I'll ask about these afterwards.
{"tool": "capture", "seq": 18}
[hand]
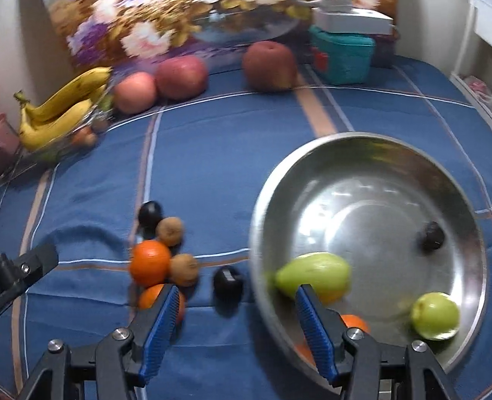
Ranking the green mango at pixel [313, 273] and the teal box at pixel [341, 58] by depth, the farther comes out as the teal box.
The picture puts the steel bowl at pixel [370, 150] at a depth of 0.21 metres.
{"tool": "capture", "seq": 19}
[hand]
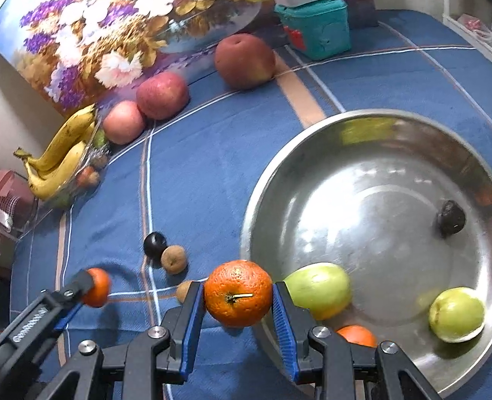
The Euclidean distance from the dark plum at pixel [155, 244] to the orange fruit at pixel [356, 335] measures 0.19 metres.
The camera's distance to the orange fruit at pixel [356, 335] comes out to 0.12 metres.
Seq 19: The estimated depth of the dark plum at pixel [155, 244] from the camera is 0.21 metres.
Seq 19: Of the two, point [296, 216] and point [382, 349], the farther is point [296, 216].
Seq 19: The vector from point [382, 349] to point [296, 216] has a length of 0.14 metres.
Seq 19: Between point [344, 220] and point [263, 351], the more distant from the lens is point [344, 220].
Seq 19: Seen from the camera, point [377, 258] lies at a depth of 0.16 metres.
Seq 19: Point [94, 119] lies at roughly 0.33 metres from the camera.
